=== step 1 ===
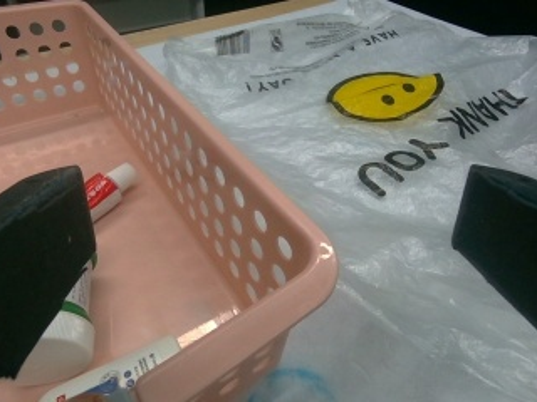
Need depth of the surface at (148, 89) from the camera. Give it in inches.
around 7.6 inches
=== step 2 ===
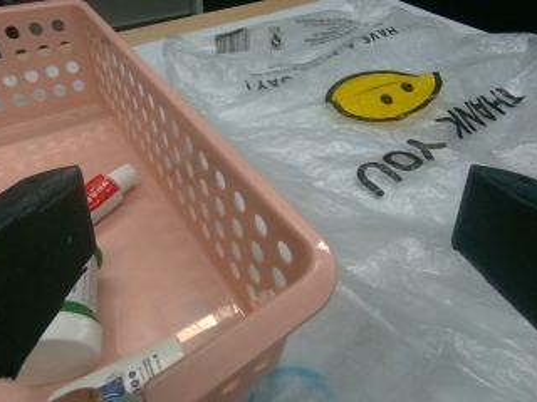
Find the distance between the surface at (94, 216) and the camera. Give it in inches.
around 8.3 inches
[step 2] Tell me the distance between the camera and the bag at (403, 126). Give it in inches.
around 12.3 inches
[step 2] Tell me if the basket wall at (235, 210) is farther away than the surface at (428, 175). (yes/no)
no
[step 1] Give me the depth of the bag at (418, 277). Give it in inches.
around 8.1 inches
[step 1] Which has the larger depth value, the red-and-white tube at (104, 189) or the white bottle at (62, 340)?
the red-and-white tube
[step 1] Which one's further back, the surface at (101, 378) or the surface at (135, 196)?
the surface at (135, 196)
